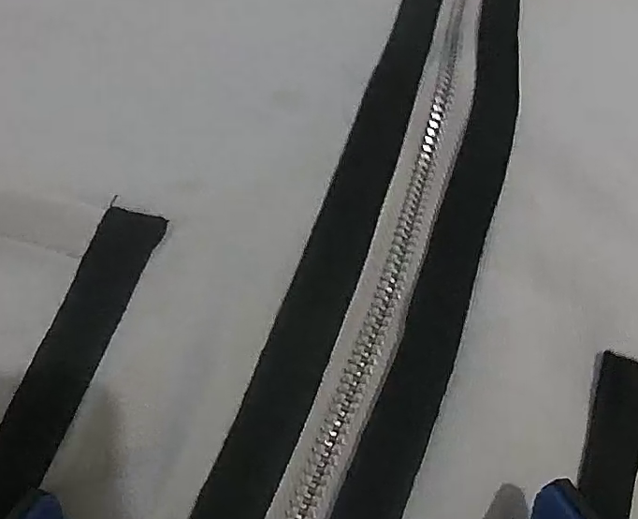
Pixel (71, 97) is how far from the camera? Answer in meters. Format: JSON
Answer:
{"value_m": 0.157}
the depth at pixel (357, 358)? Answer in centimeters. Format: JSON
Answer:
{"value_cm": 12.9}
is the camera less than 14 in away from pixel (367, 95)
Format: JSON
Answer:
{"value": true}
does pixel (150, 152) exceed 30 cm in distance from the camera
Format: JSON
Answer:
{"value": false}
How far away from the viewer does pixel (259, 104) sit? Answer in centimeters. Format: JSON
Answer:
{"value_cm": 16.0}
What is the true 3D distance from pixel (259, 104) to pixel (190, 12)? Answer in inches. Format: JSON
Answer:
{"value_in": 1.9}
